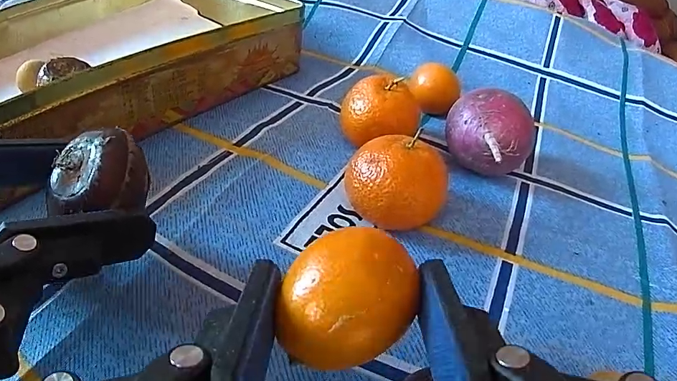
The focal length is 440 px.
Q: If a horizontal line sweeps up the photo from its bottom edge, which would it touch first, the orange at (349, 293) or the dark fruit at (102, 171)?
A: the orange
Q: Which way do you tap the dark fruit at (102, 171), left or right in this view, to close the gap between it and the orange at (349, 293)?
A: right
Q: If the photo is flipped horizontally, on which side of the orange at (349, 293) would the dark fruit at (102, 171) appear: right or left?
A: right
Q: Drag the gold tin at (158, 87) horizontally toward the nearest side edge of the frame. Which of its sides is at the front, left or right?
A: left
